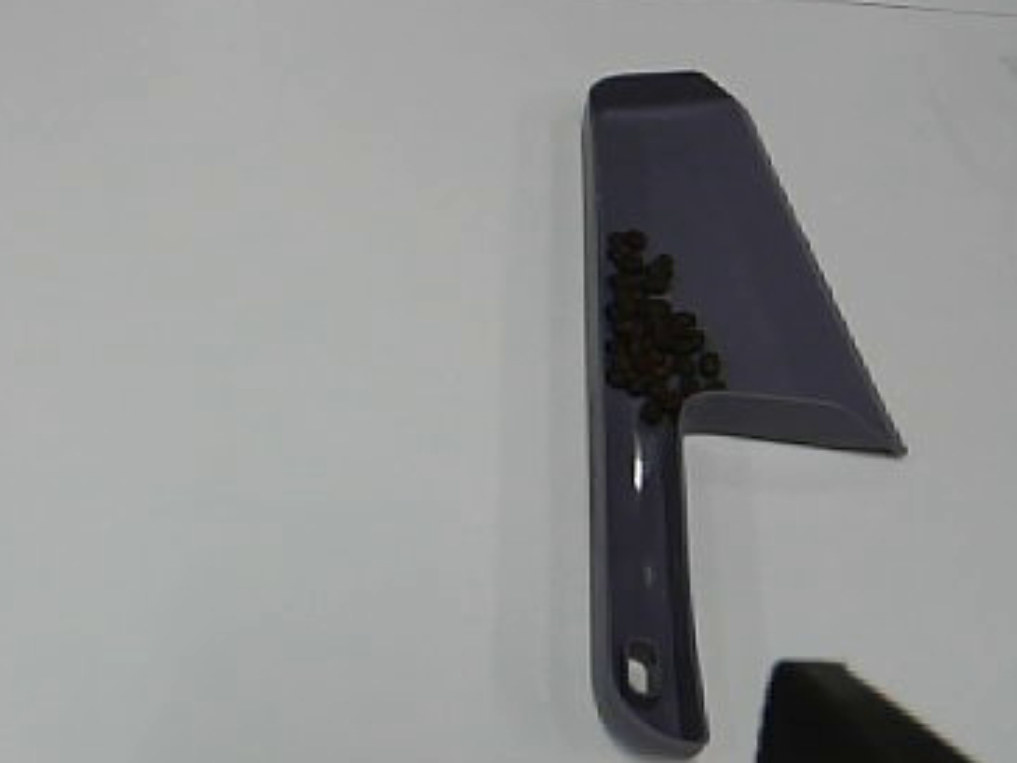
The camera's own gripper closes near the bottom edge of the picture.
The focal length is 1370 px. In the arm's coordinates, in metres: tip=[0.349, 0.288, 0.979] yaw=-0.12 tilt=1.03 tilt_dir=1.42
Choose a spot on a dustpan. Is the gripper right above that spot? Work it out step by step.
Dustpan: pixel (719, 289)
Spot straight below the gripper: below the picture
Gap right in the picture ≈ 0.159 m
Gap up in the picture ≈ 0.312 m
Picture right, in the arm's axes = (cos(yaw), sin(yaw)) = (cos(-0.12), sin(-0.12)) = (0.993, -0.120)
Picture up, in the arm's axes = (-sin(yaw), cos(yaw)) = (0.120, 0.993)
Move = gap right × picture right + gap up × picture up = 0.159 × (0.993, -0.120) + 0.312 × (0.120, 0.993) = (0.195, 0.291) m
Target = tip + move = (0.349, 0.288) + (0.195, 0.291) = (0.544, 0.579) m
Length of the move = √(0.195² + 0.291²) = 0.350 m
Lined up (within 0.02 m)? 0.350 ≥ 0.02, so no
